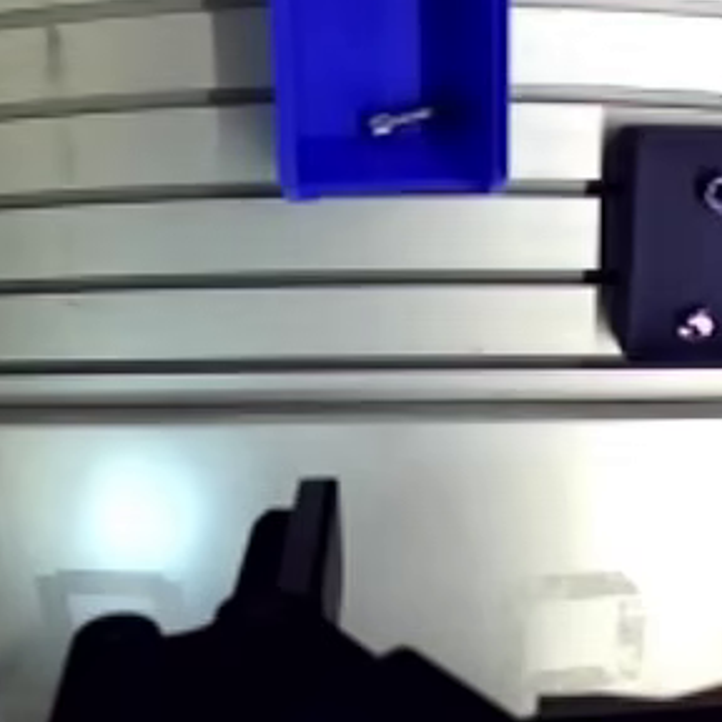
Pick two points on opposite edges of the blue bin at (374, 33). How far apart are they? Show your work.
Physical size ≈ 10.1 cm
Opposite edges: (272, 52), (507, 52)
Size in the image = 507 - 272 = 235 px
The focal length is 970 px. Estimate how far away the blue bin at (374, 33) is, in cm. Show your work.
Distance = focal length · physical size / size in the image = 970 · 10.1 / 235 = 41.7 cm
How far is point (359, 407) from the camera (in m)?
0.543
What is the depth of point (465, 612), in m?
0.597
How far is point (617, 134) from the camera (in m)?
0.482
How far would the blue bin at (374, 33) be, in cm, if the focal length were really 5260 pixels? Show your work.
Distance = focal length · physical size / size in the image = 5260 · 10.1 / 235 = 226.1 cm
